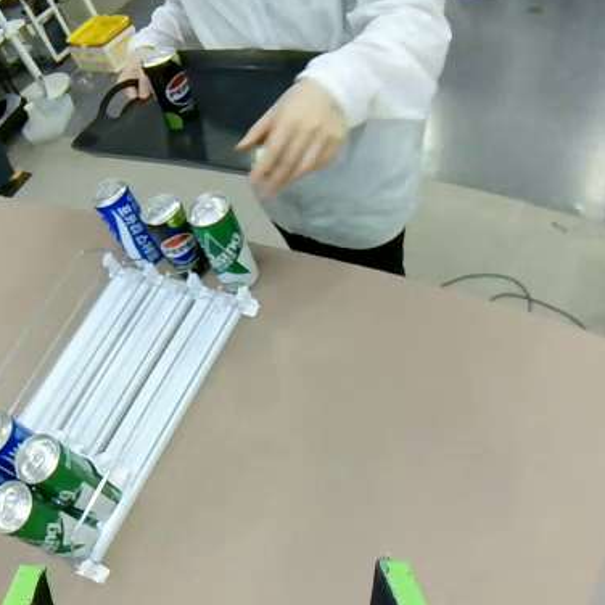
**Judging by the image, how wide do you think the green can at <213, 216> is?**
49 mm

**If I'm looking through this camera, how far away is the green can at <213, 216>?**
633 mm

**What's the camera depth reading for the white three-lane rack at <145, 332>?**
745 mm

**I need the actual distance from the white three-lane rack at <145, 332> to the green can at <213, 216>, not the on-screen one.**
186 mm

